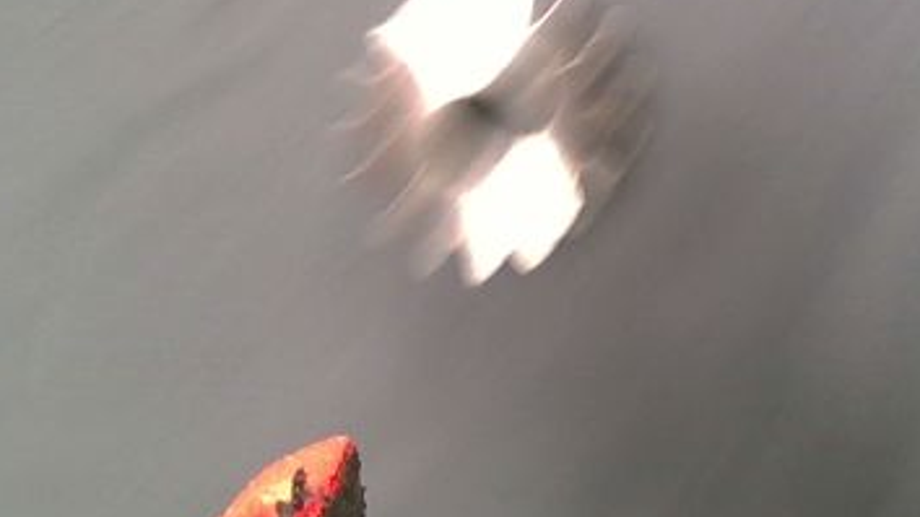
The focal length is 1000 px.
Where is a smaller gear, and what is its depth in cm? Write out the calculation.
Pixel: (497, 123)
Edges: (378, 228), (597, 9)
Size in the image = √((597 - 378)² + (228 - 9)²) = 310 px
Actual size ≈ 6.5 cm
Distance = focal length × actual size / size in the image = 1000 × 6.5 / 310 = 21.0 cm
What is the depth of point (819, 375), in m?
0.227
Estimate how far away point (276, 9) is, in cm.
19.9
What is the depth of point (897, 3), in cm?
20.2
